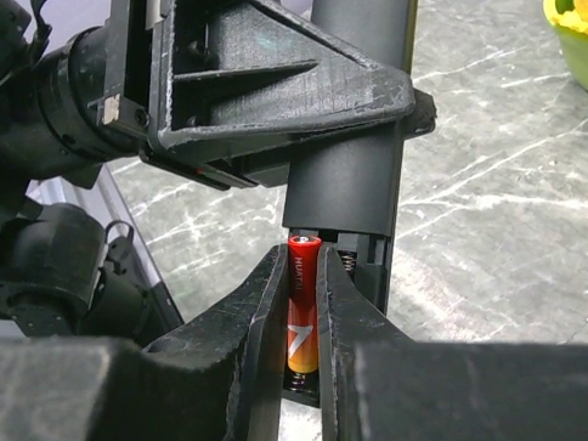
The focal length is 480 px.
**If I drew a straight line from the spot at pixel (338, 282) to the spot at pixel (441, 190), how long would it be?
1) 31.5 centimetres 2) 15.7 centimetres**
1

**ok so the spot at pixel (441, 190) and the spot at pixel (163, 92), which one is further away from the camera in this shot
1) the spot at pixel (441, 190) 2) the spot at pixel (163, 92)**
1

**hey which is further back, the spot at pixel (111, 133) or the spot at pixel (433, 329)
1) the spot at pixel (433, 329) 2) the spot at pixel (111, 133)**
1

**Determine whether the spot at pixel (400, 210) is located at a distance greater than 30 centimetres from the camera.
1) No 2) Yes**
2

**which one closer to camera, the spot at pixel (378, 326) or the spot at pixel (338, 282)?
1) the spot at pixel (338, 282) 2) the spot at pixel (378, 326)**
2

